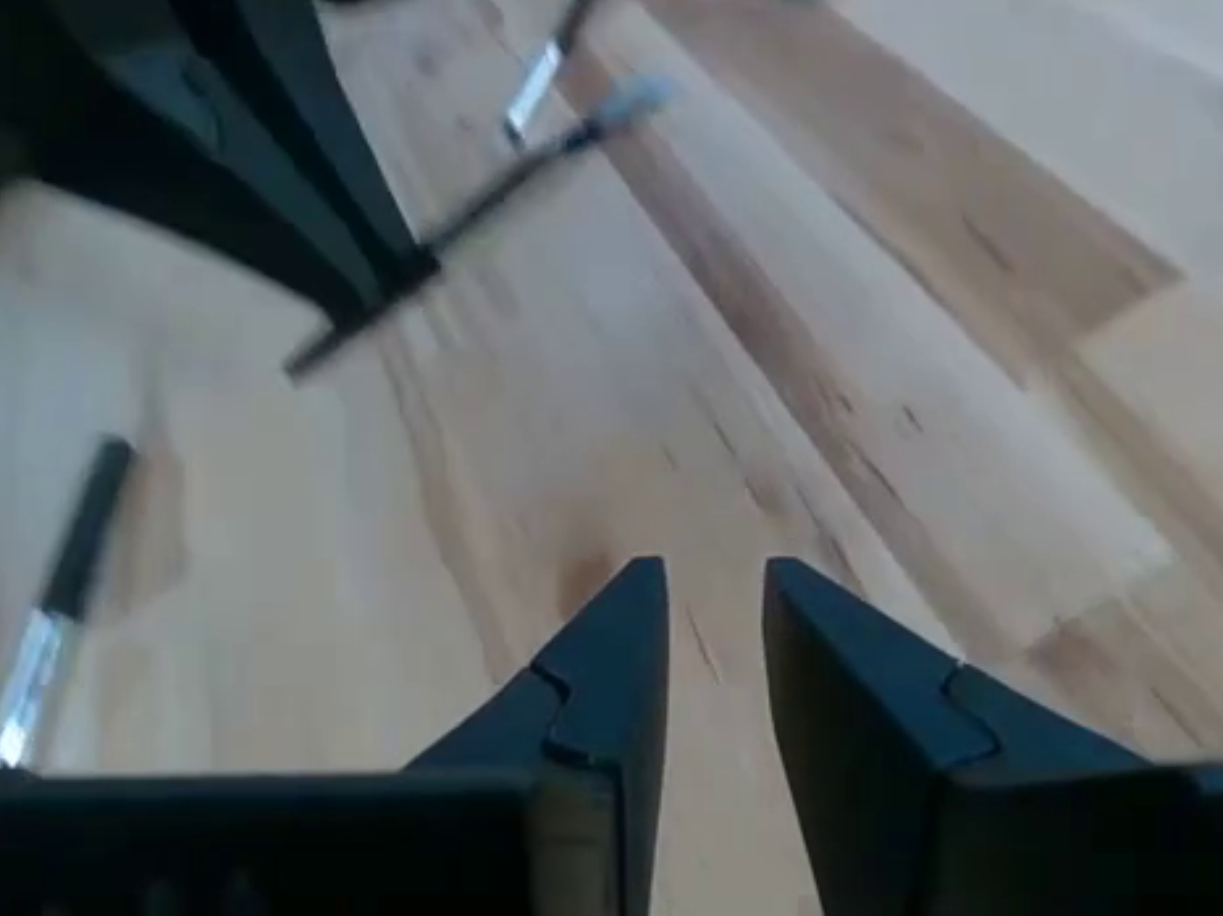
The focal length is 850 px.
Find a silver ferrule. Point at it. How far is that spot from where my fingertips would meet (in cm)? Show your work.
Where the fingertips would meet: at (729, 589), depth ~ 10.9 cm
Silver ferrule: at (9, 746), depth ~ 24.9 cm
Forward = object depth - fingertip depth = 24.9 - 10.9 = 14.0 cm
Right of the fingertips ~ -19.9 cm
Down from the fingertips ~ 7.1 cm
Distance = sqrt(forward**2 + right**2 + down**2) = sqrt(14.0**2 + (-19.9)**2 + 7.1**2) = 25.3 cm
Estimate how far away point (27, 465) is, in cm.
33.7
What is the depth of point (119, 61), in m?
0.14
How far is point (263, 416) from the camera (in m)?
0.29
